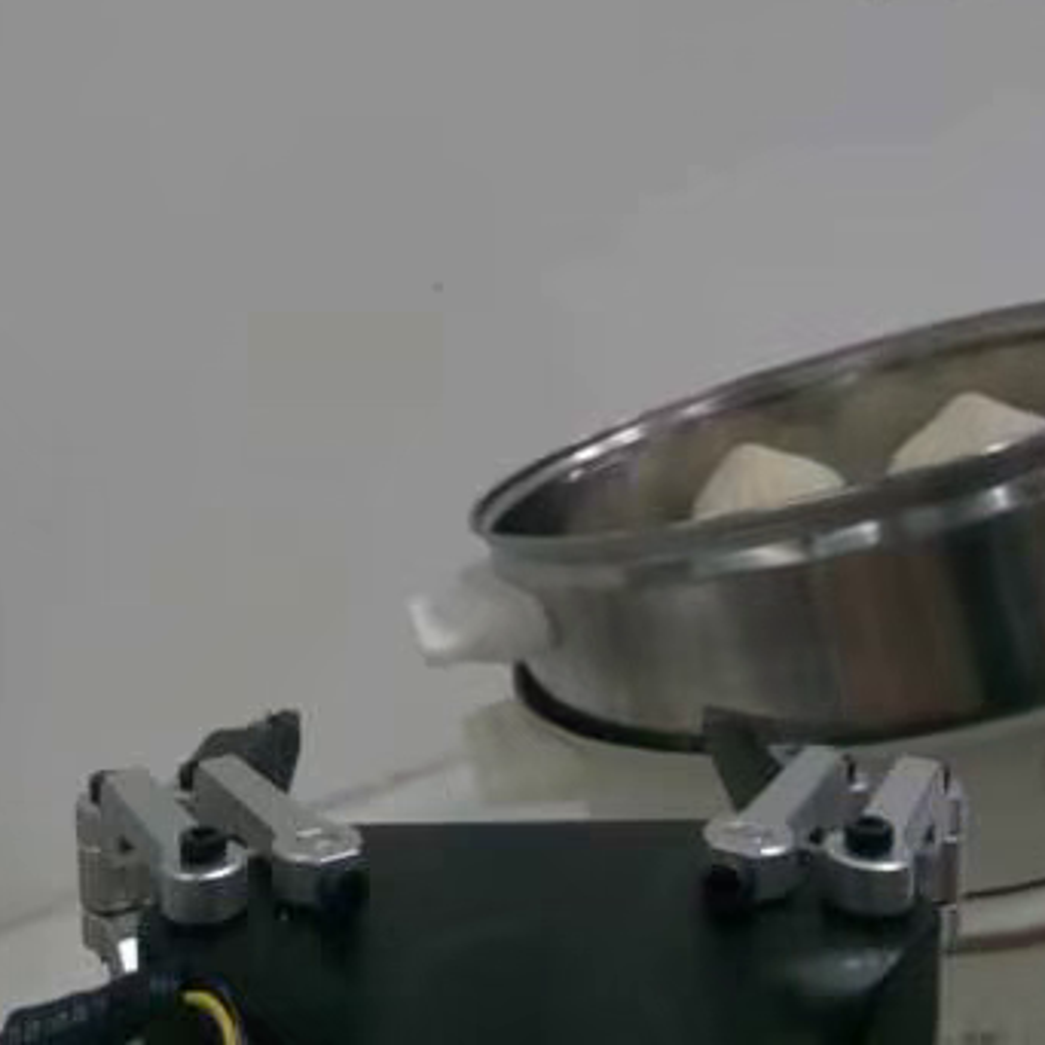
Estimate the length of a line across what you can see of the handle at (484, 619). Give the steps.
Physical size ≈ 4.3 cm
Edge pixels: (424, 650), (530, 597)
Size in pixels = √((530 - 424)² + (650 - 597)²) = 119 px
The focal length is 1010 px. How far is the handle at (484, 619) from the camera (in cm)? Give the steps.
Distance from the camera = focal length · physical size / size in pixels = 1010 · 4.3 / 119 = 36.5 cm
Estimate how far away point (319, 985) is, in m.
0.138
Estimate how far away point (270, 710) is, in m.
0.714
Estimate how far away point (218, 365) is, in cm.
68.3
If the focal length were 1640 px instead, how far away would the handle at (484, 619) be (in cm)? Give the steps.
Distance from the camera = focal length · physical size / size in pixels = 1640 · 4.3 / 119 = 59.3 cm
